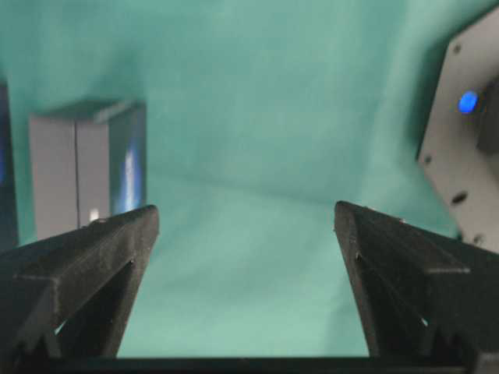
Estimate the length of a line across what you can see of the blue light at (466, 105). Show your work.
Real span ≈ 1.6 cm
Endpoints: (462, 113), (473, 92)
Span in pixels = sqrt((473 - 462)^2 + (113 - 92)^2) = 24 px
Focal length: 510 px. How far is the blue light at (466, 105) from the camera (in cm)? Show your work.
Depth = focal length * real span / span in pixels = 510 * 1.6 / 24 = 34.0 cm
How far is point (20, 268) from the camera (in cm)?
9.8
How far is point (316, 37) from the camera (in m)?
0.379
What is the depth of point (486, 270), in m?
0.094
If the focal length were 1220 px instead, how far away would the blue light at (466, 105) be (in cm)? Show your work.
Depth = focal length * real span / span in pixels = 1220 * 1.6 / 24 = 81.3 cm
